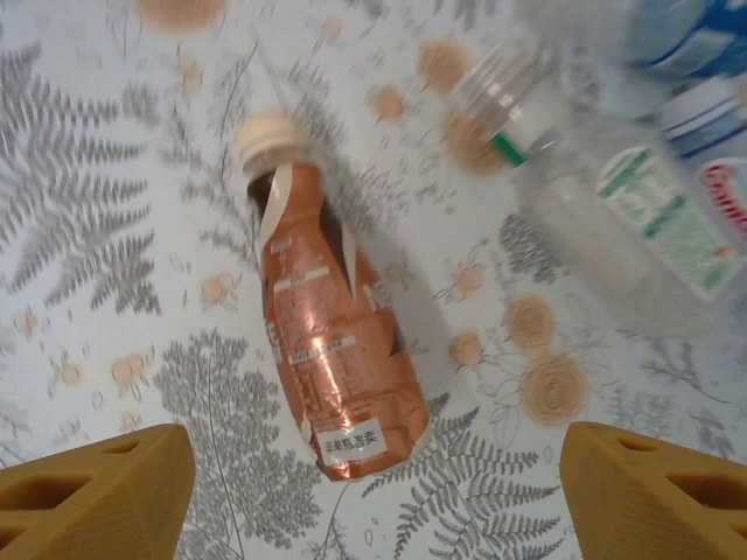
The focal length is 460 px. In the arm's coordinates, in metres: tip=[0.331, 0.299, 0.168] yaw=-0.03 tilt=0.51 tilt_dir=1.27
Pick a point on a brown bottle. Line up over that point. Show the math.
Brown bottle: at (333, 362)
Where the gripper would land: (343, 371)
Error right in the image ~ -0.004 m
Error up in the image ~ 0.004 m
Image right, in the arm's axes = (cos(yaw), sin(yaw)) = (cos(-0.03), sin(-0.03)) = (1.000, -0.030)
Image up, in the arm's axes = (-sin(yaw), cos(yaw)) = (0.030, 1.000)
Move = error right * image right + error up * image up = -0.004 * (1.000, -0.030) + 0.004 * (0.030, 1.000) = (-0.004, 0.004) m
Goal = tip + move = (0.331, 0.299) + (-0.004, 0.004) = (0.327, 0.303) m
Length of the move = sqrt((-0.004)**2 + 0.004**2) = 0.006 m
Lined up before the move (within 0.02 m)? 0.006 < 0.02, so yes
